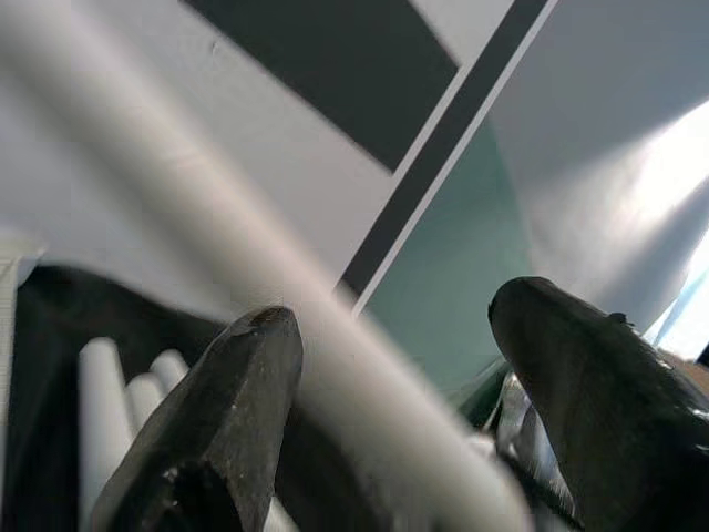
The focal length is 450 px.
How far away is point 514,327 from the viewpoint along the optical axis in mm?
98

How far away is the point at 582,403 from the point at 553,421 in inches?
0.49

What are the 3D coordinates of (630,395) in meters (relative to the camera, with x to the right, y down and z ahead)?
(0.037, 0.018, 0.062)

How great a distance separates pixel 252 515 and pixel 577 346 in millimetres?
58

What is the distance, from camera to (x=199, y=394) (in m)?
0.06

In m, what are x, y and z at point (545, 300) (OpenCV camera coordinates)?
(0.036, 0.007, 0.087)

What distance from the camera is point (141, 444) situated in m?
0.06

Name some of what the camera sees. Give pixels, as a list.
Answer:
- blurred leg [221, 266]

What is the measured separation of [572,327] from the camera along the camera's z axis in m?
0.08

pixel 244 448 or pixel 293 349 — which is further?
pixel 293 349

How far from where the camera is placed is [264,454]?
75 millimetres

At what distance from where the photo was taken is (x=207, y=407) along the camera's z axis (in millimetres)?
62

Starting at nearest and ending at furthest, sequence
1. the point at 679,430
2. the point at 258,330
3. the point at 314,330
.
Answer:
the point at 679,430, the point at 258,330, the point at 314,330

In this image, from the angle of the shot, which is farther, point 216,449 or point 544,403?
point 544,403

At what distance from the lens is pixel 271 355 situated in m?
0.08

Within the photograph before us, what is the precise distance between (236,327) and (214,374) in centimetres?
1.4

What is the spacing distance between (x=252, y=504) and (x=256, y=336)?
2.6 centimetres

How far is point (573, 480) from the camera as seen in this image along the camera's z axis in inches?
3.00
